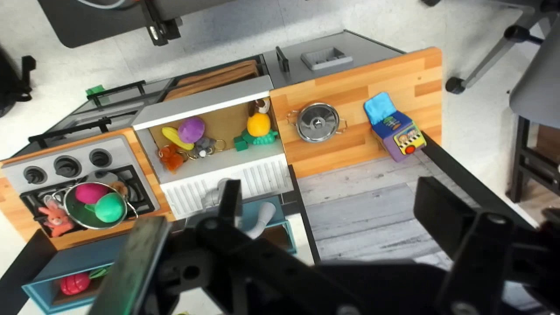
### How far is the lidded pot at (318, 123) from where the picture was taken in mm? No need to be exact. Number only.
727

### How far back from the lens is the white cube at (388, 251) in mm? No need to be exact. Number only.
Not visible.

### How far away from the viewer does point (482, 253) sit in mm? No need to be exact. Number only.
95

